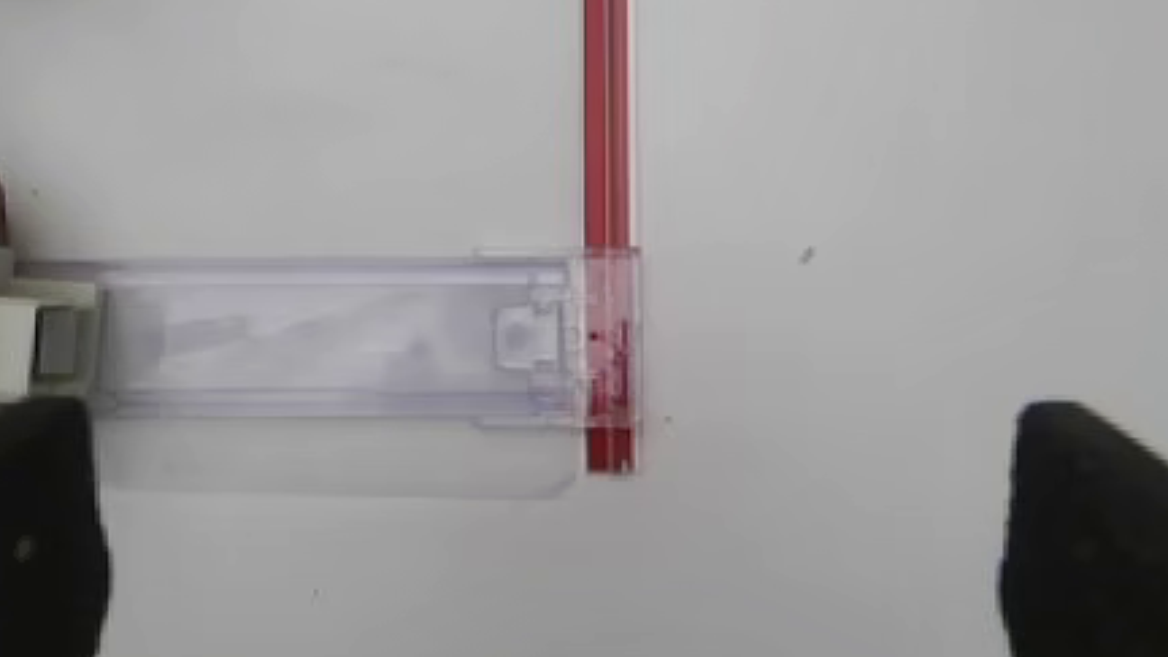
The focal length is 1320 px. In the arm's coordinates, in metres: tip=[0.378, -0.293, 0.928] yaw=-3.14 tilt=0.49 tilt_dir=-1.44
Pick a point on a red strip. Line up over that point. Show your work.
Red strip: pixel (612, 447)
Going straight down, the gripper lands at: (600, 371)
Offset right in the image ≈ 0.003 m
Offset up in the image ≈ -0.017 m
Image right, in the arm's axes = (cos(yaw), sin(yaw)) = (cos(-3.14), sin(-3.14)) = (-1.000, -0.002)
Image up, in the arm's axes = (-sin(yaw), cos(yaw)) = (0.002, -1.000)
Move = offset right × image right + offset up × image up = 0.003 × (-1.000, -0.002) + (-0.017) × (0.002, -1.000) = (-0.003, 0.017) m
Goal = tip + move = (0.378, -0.293) + (-0.003, 0.017) = (0.375, -0.276) m
Distance to move = √((-0.003)² + 0.017²) = 0.017 m
Already lined up (within 0.02 m)? 0.017 < 0.02, so yes
